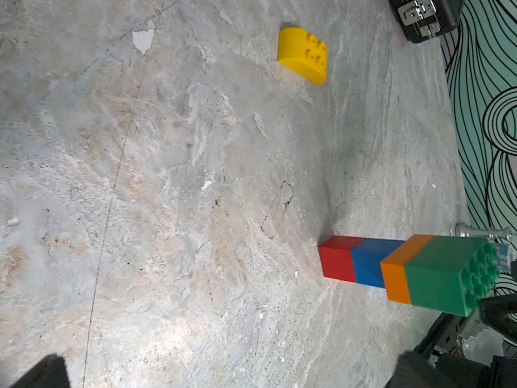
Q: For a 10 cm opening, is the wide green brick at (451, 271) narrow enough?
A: Yes.
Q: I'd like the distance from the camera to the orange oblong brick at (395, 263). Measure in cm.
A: Approximately 26.8 cm.
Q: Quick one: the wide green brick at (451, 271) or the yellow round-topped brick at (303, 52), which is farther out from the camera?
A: The yellow round-topped brick.
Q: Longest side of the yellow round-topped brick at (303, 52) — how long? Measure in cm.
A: Approximately 5.4 cm.
